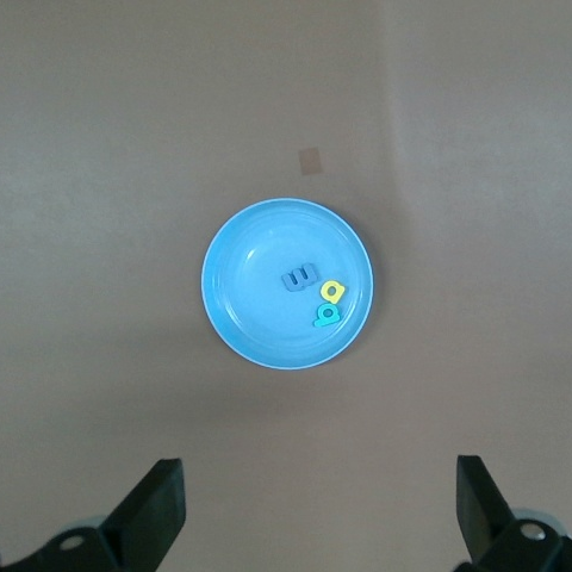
The three-part move needed to put the fingertips on the blue plate located at column 274, row 253 is 82 mm left, 73 mm up and 391 mm forward.
